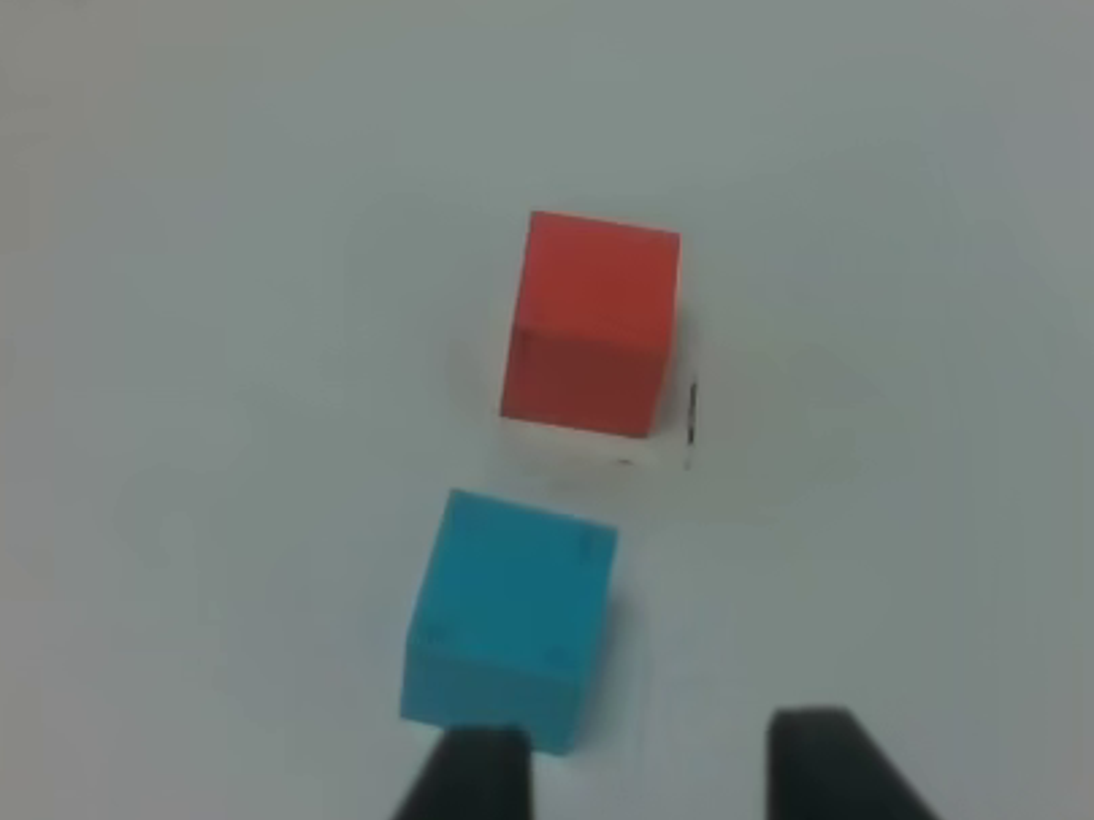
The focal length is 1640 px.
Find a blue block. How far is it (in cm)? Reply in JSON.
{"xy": [505, 642], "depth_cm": 35.5}
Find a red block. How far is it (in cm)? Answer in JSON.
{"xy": [594, 315], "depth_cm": 40.8}
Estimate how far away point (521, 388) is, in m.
0.422
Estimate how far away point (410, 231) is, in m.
0.468
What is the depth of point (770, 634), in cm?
40.2
